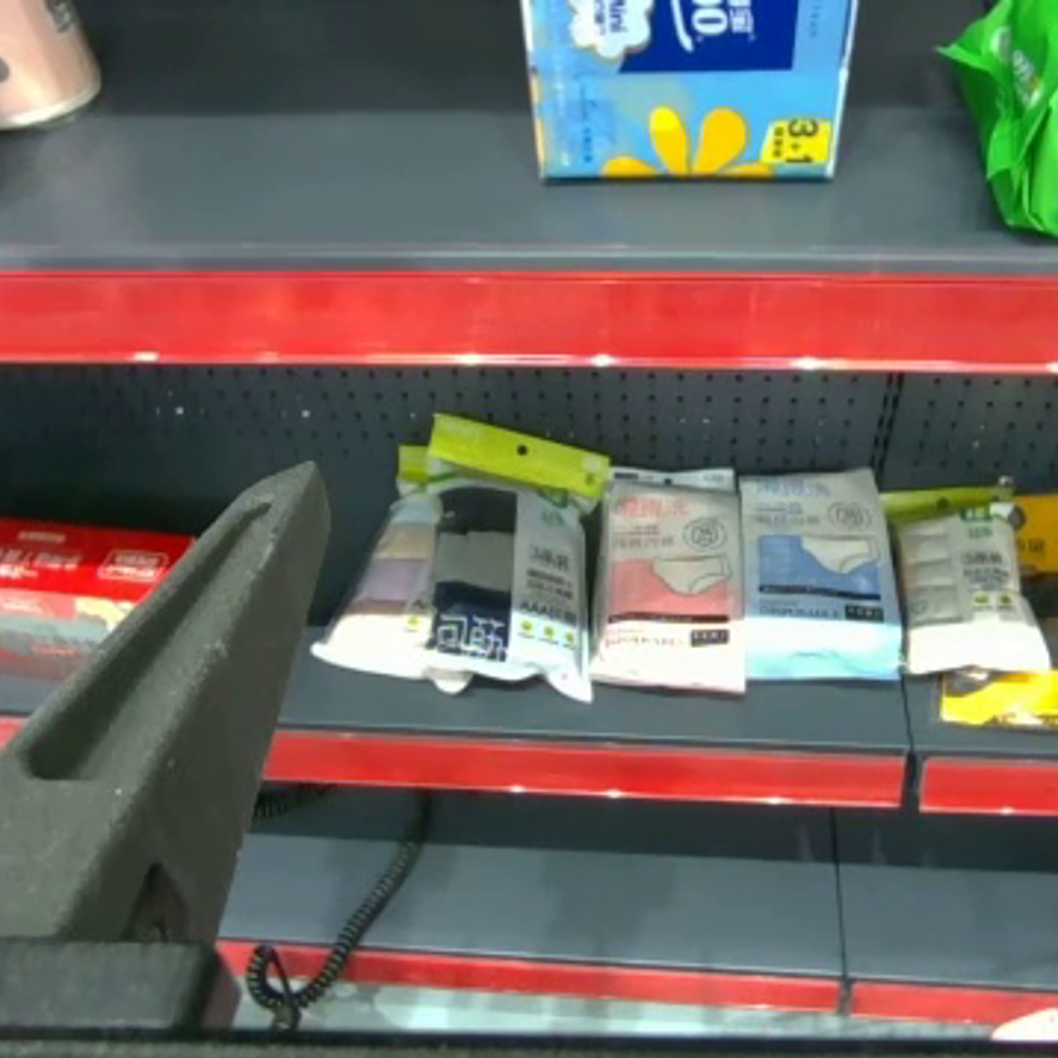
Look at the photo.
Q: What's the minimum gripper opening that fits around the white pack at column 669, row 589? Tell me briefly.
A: Somewhere near 11.1 centimeters.
